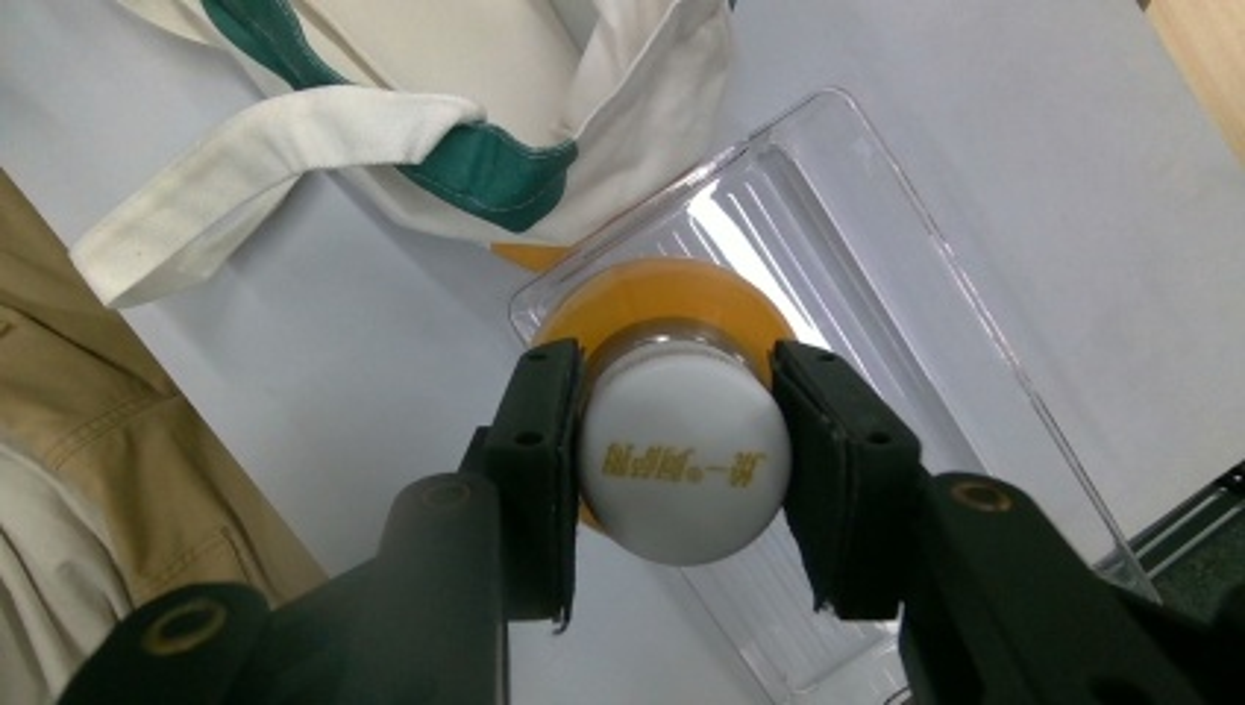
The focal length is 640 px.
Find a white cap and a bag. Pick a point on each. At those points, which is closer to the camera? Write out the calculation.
White cap: pixel (685, 445), depth: about 8.6 cm
Bag: pixel (532, 110), depth: about 31.3 cm
Compare the depths: 8.6 < 31.3
Closer: white cap
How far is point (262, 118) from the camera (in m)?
0.192
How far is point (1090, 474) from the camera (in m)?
0.334
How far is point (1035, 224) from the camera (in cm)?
32.3
